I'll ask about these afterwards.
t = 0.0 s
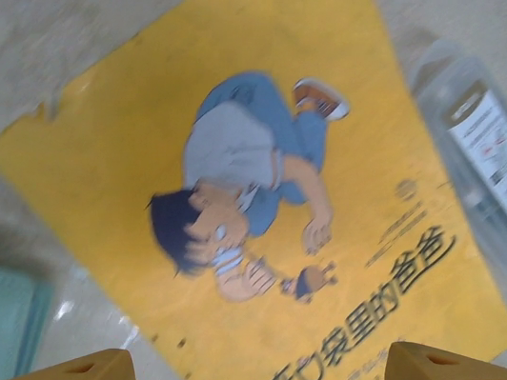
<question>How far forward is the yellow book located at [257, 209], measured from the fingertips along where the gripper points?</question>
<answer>6.9cm</answer>
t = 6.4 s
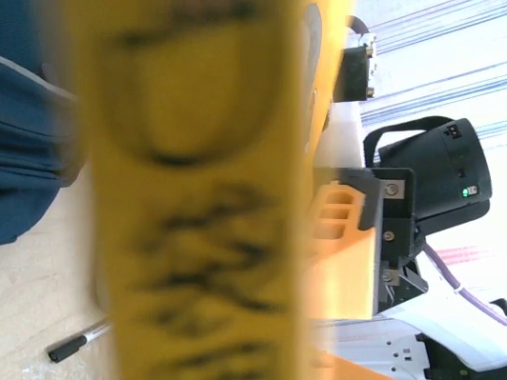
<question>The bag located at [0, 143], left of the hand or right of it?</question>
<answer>left</answer>
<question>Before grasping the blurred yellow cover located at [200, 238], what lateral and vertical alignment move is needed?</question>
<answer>left 0.7cm, up 5.2cm</answer>
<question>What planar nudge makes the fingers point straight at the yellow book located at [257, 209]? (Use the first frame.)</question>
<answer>right 0.0cm, up 1.2cm</answer>
